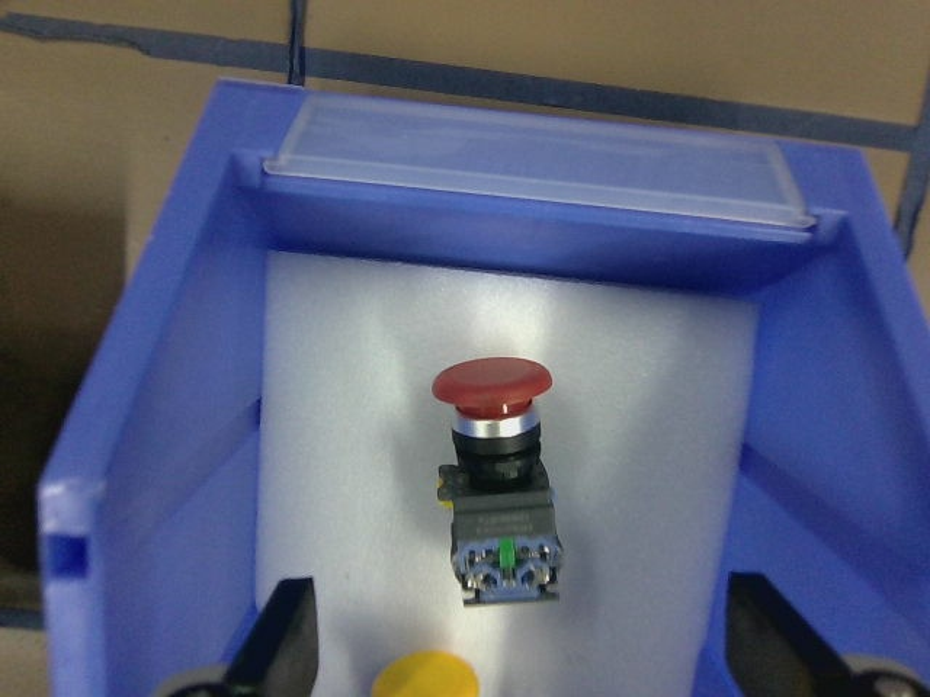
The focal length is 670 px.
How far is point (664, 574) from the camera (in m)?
0.26
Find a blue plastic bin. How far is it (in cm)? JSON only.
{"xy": [147, 494], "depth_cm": 15.4}
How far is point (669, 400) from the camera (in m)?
0.24
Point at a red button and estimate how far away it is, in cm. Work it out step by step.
Location: (488, 388)
Edge pixels: (432, 388), (548, 388)
Span in pixels = 548 - 432 = 116 px
True span ~ 3.7 cm
Distance = focal length * true span / span in pixels = 670 * 3.7 / 116 = 21.4 cm
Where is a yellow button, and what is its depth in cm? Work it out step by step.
Location: (427, 674)
Edge pixels: (379, 673), (474, 673)
Span in pixels = 474 - 379 = 95 px
True span ~ 3.5 cm
Distance = focal length * true span / span in pixels = 670 * 3.5 / 95 = 24.7 cm
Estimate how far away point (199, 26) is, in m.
0.24
